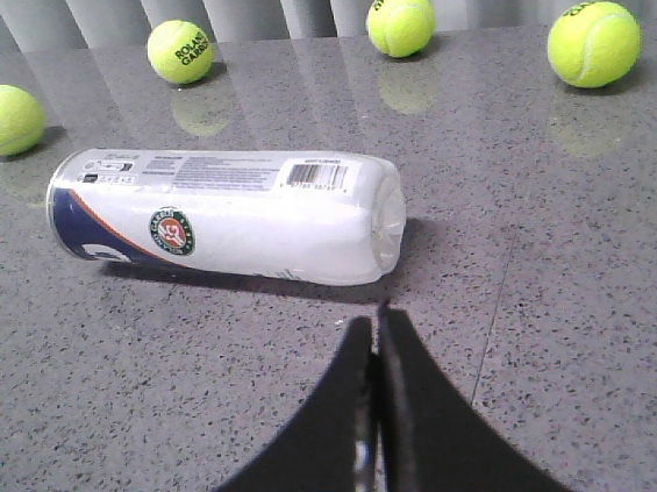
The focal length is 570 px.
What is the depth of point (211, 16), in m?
0.74
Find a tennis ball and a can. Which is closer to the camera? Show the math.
Tennis ball: pixel (595, 37), depth: about 42.3 cm
Can: pixel (300, 215), depth: about 28.7 cm
Depths: 28.7 < 42.3
Closer: can
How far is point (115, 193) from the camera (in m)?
0.33
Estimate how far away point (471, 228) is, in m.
0.35
